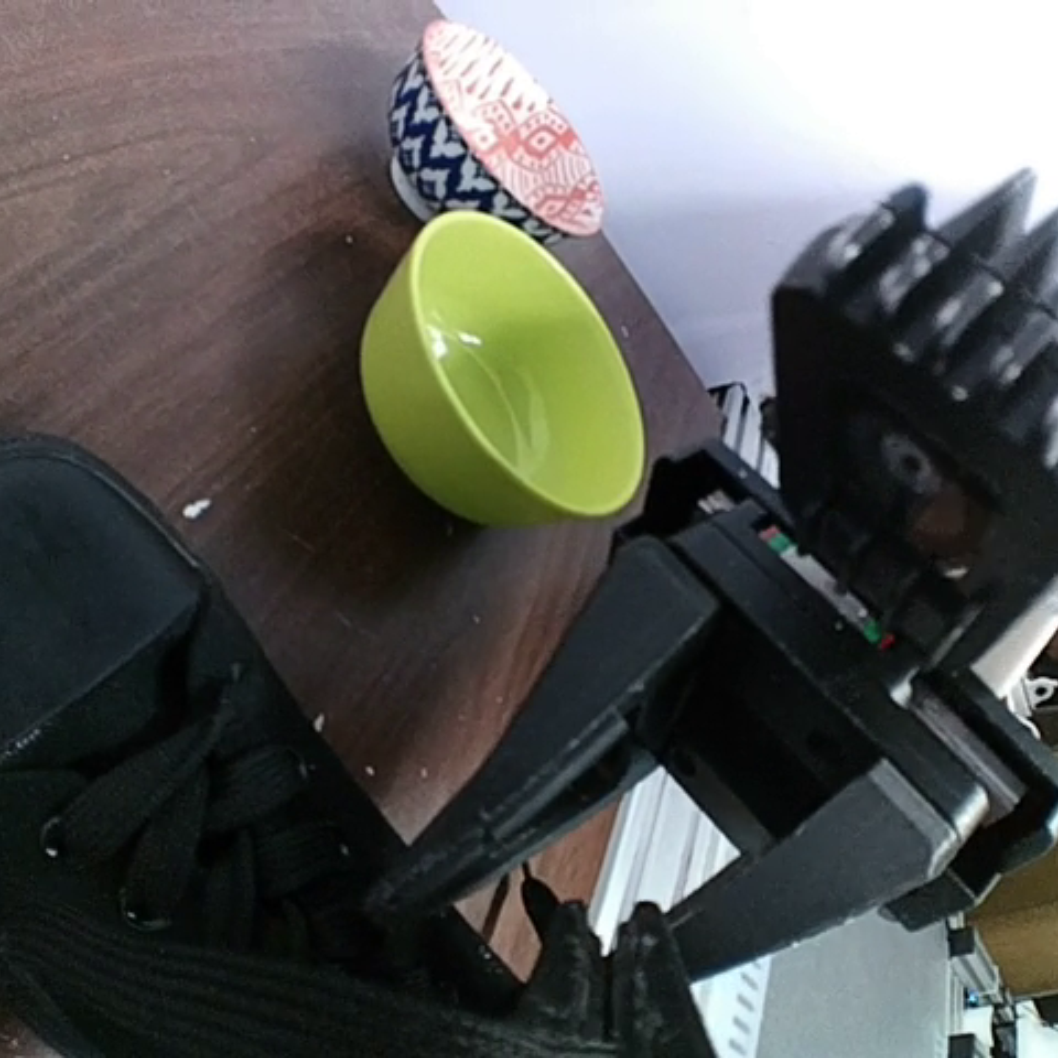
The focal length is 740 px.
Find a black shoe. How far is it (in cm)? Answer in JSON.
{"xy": [148, 849], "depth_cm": 9.6}
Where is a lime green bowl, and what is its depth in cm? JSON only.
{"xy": [501, 395], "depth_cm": 27.8}
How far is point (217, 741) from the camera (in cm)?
11.3
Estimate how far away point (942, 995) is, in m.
0.535
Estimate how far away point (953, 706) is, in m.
0.118
